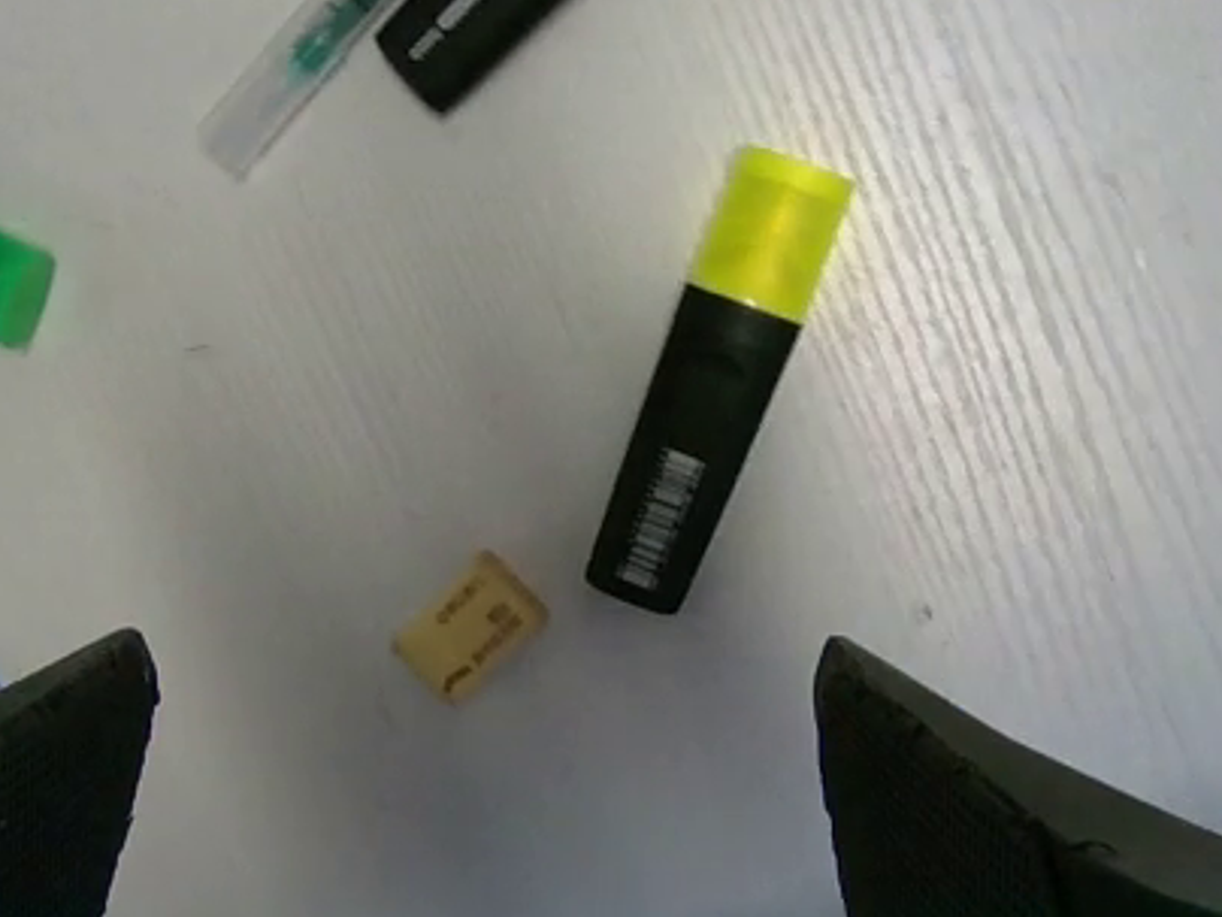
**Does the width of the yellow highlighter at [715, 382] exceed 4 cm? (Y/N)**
N

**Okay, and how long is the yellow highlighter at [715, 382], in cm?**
10.4 cm end to end.

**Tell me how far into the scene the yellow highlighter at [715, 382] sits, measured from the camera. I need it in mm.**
Its depth is about 261 mm.

